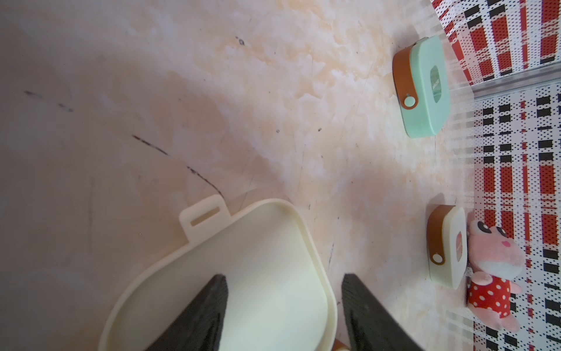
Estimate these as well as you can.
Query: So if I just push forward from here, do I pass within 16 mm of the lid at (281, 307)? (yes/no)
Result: no
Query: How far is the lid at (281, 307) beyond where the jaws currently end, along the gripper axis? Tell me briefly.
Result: 12 mm more.
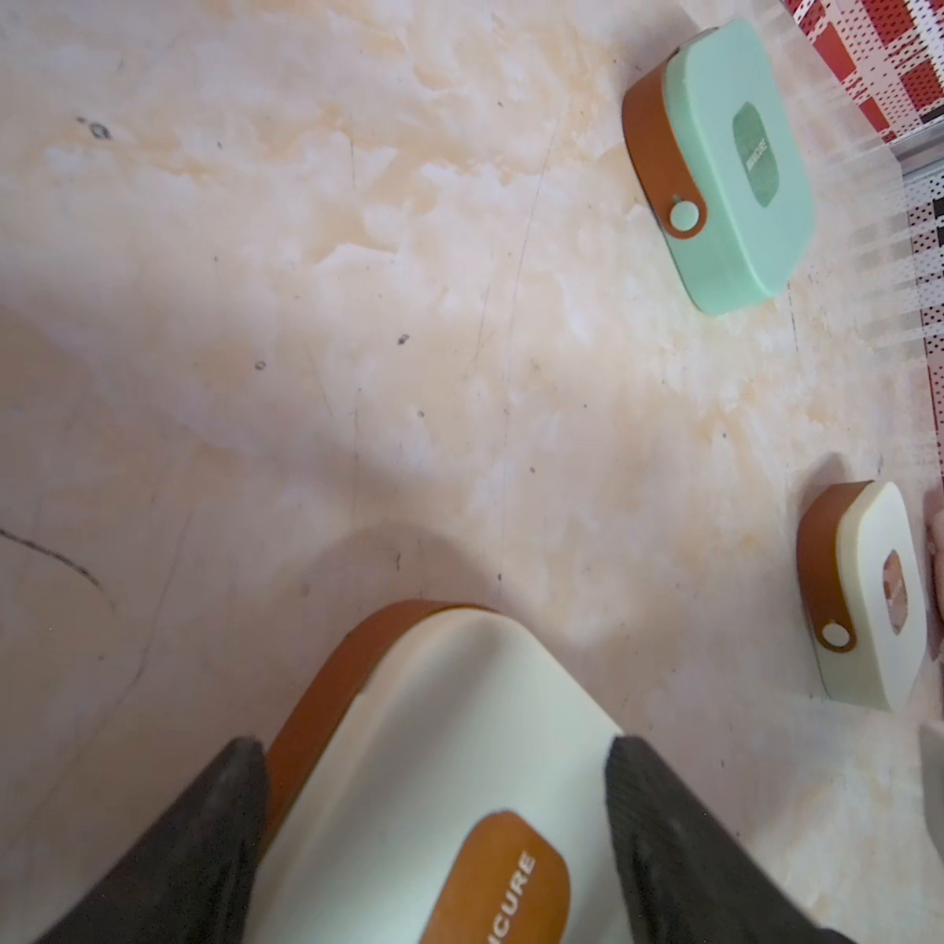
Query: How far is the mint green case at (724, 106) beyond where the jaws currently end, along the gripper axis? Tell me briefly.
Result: 197 mm more.
